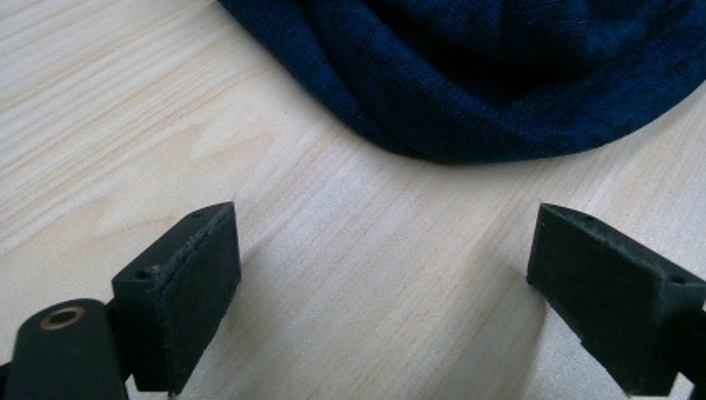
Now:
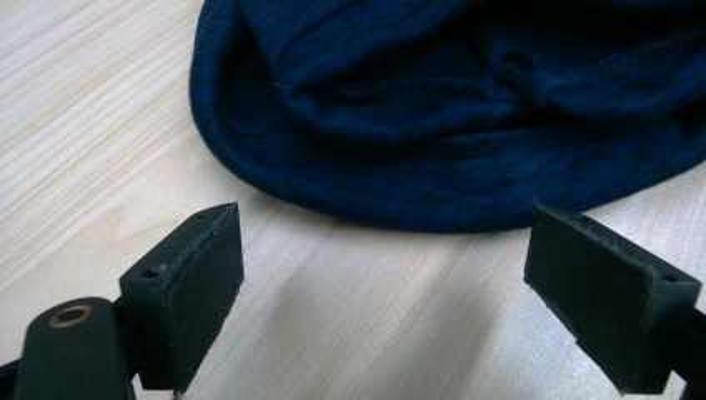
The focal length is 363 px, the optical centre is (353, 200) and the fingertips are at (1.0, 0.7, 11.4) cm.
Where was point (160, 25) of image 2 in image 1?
[171, 4]
